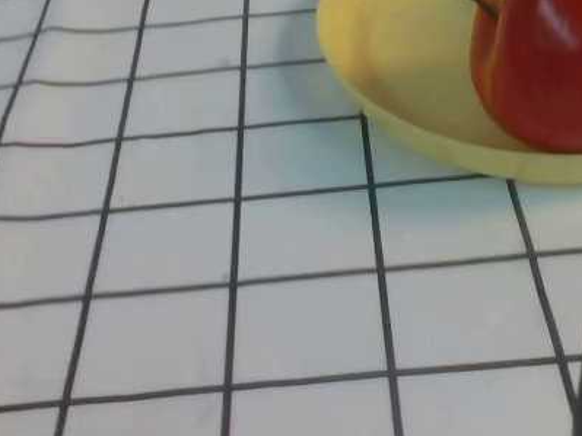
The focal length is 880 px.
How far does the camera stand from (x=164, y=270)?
29.2cm

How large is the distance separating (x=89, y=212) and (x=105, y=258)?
0.083ft

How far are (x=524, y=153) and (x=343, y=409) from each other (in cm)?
10.1

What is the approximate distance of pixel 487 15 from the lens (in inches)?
11.27

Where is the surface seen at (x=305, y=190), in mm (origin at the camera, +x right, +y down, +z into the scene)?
(5, -10, 310)

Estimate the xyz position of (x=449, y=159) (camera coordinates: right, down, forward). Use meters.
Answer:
(0.055, -0.020, 0.301)

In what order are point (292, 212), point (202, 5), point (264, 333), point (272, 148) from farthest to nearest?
1. point (202, 5)
2. point (272, 148)
3. point (292, 212)
4. point (264, 333)

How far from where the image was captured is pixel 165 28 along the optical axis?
39.6 cm

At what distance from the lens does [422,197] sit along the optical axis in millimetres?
300

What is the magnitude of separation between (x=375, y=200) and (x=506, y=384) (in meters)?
0.08

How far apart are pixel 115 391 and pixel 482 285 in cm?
11.4

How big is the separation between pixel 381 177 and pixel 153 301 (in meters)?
0.09

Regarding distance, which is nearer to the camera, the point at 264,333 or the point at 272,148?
the point at 264,333

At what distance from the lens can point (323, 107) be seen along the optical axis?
34.2cm

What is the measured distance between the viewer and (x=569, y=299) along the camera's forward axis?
262 mm

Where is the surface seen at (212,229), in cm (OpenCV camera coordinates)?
(-2.7, 0.4, 30.2)

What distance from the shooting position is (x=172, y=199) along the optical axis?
31.6 centimetres

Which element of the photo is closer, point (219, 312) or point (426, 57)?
point (219, 312)

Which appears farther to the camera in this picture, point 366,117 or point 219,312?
point 366,117

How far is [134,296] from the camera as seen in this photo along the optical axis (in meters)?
0.29

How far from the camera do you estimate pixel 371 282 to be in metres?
0.28

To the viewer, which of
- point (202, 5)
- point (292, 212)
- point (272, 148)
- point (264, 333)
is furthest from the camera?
point (202, 5)
